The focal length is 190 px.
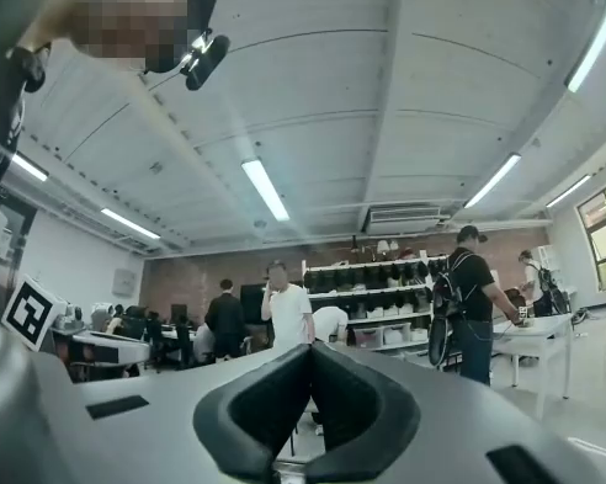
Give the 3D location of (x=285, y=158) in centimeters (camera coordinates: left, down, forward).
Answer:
(22.0, -100.9, 215.7)

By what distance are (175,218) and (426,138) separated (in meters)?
4.250

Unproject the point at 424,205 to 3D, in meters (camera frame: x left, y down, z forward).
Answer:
(-2.073, -0.656, 2.828)

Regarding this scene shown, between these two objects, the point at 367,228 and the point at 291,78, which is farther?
the point at 367,228

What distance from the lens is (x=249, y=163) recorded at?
5.543 ft

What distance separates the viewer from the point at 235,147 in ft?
6.377

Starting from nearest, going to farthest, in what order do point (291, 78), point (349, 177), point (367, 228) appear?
1. point (291, 78)
2. point (349, 177)
3. point (367, 228)

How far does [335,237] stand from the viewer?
369.7 centimetres

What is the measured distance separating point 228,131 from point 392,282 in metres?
2.971

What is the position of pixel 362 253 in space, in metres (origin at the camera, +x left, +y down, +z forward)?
(-1.024, 0.187, 3.101)

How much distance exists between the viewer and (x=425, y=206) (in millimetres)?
2830

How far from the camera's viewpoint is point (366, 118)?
5.361 ft

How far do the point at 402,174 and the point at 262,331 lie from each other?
136.71 inches

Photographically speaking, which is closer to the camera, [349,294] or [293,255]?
[349,294]

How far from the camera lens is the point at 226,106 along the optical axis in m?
1.472

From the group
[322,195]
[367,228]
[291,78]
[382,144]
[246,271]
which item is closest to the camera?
[291,78]

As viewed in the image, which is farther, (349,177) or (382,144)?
(349,177)

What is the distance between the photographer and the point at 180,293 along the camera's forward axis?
395.0cm

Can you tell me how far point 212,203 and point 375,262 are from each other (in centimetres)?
284.3

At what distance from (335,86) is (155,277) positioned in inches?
219.42

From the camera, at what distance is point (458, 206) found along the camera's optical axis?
2.841m

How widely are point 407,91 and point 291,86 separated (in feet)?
3.410

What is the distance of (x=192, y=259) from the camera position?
13.813 feet
